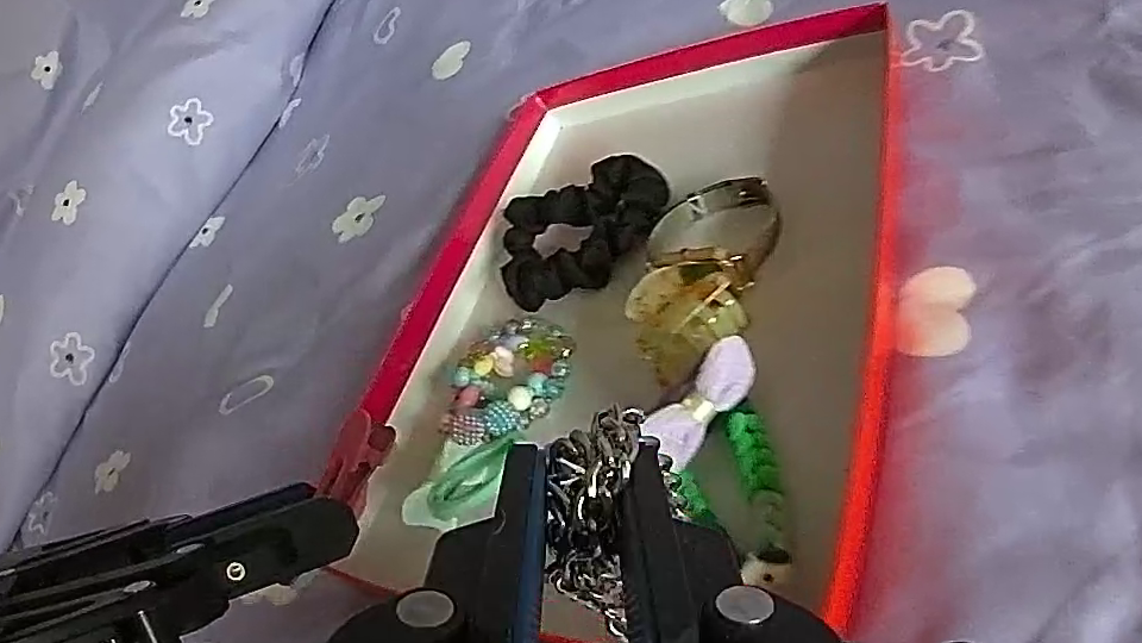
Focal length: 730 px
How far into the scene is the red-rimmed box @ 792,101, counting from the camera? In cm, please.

33

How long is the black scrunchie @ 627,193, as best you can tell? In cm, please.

8

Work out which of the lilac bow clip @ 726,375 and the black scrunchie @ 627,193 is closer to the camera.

lilac bow clip

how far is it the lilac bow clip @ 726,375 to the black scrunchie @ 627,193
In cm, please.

13

